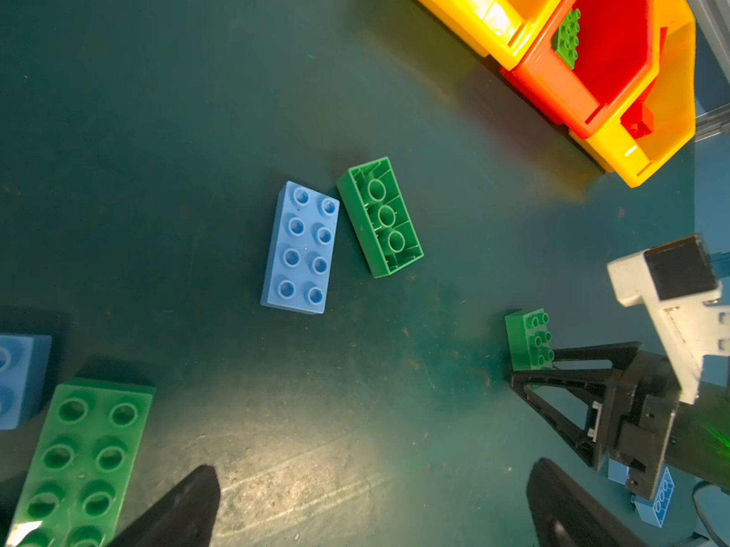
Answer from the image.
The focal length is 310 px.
The estimated distance from the light blue brick near x=301, y=246 to the upturned green brick near x=381, y=218 is 60 mm.
From the lens, the light blue brick near x=301, y=246 is about 171 mm away.
From where the picture was taken, the upturned green brick near x=381, y=218 is about 204 mm away.
The estimated depth of the point at x=26, y=59 from the camera is 140 mm.
Comparing the point at x=515, y=263 and the point at x=346, y=254, the smaller distance from the camera belongs to the point at x=346, y=254.
Looking at the point at x=174, y=474 and the point at x=364, y=369, the camera sits closer to the point at x=174, y=474.
From the lens, the point at x=577, y=149 is about 370 mm away.
